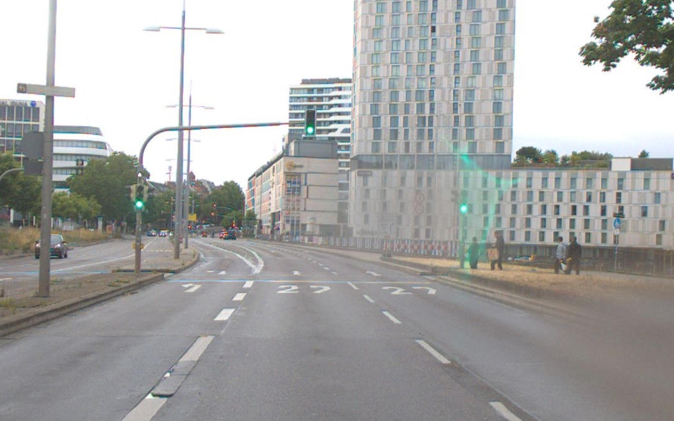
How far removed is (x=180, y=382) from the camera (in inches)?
438

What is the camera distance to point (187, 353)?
14.1 meters

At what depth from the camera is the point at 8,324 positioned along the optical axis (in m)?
16.2

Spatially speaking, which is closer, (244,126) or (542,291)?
(542,291)

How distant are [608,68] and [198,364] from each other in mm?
13731

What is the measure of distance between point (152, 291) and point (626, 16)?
14.9 meters

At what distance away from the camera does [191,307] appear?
2254 centimetres

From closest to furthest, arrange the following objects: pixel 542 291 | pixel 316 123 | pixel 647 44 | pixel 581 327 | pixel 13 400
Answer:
pixel 13 400 → pixel 581 327 → pixel 647 44 → pixel 542 291 → pixel 316 123

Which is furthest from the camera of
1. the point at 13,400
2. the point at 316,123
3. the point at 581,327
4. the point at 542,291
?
the point at 316,123

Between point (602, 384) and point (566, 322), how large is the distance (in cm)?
791

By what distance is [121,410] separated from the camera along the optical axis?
9361mm

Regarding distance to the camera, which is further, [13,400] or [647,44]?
[647,44]

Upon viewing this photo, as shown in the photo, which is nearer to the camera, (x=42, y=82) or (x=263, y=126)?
(x=42, y=82)

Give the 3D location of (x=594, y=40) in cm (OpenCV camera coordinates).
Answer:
(567, -356, 2278)

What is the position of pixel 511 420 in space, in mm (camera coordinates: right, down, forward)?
(1514, 1746, 8922)

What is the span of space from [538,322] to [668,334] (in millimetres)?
4672

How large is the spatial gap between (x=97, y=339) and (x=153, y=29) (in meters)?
43.6

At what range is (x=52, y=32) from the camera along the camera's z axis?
72.1ft

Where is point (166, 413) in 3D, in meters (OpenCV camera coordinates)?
(-1.55, 1.77, 9.29)

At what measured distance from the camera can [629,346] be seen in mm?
14964

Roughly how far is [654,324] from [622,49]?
7292mm

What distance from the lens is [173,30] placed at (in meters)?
57.7

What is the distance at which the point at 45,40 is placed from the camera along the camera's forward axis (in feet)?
71.2
